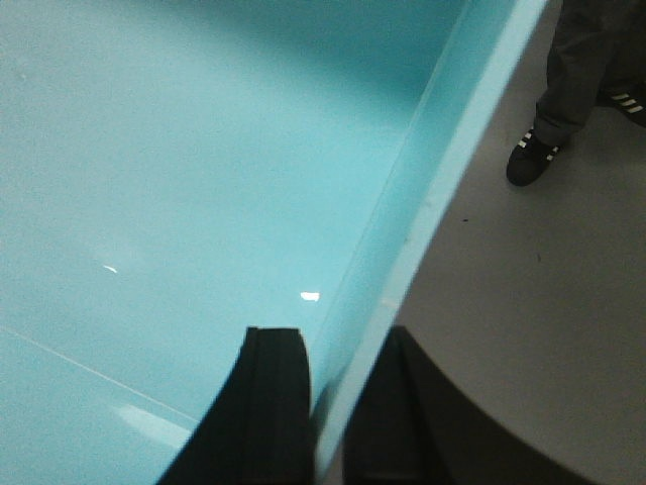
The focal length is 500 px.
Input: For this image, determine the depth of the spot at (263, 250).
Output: Approximately 0.176 meters.
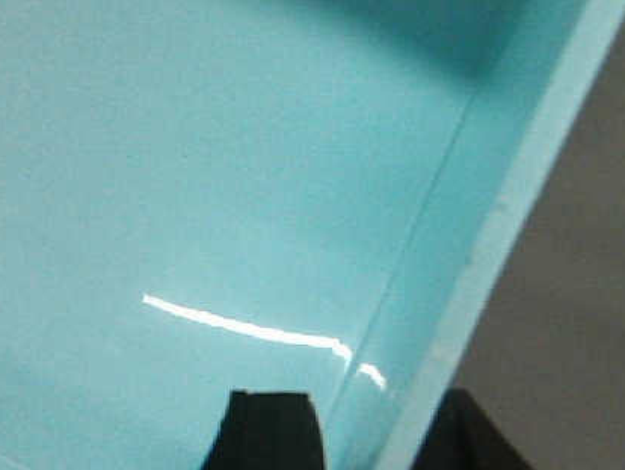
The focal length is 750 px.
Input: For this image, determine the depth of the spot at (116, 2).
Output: Approximately 0.192 meters.
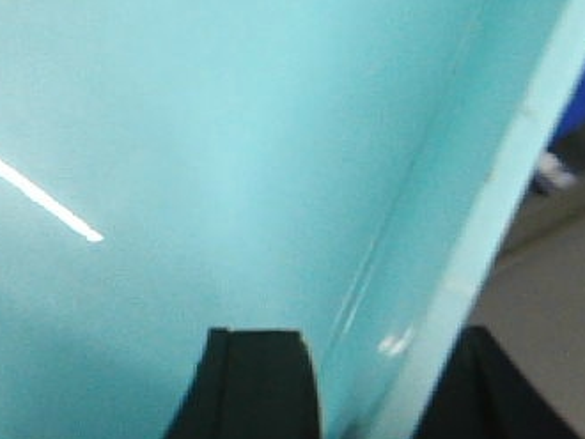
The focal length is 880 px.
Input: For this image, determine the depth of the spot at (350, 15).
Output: Approximately 0.170 meters.
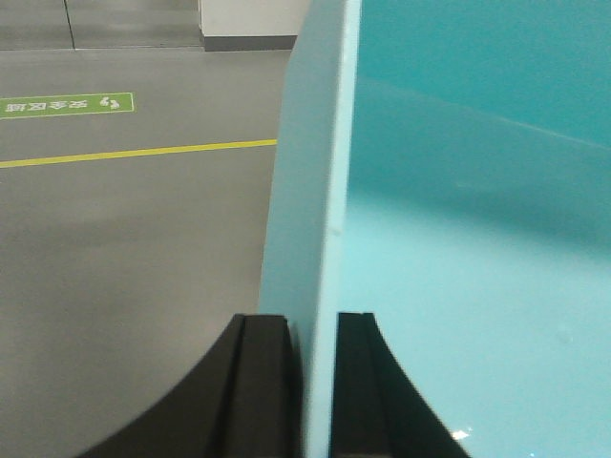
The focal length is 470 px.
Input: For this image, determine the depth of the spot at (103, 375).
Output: Approximately 1.306 meters.
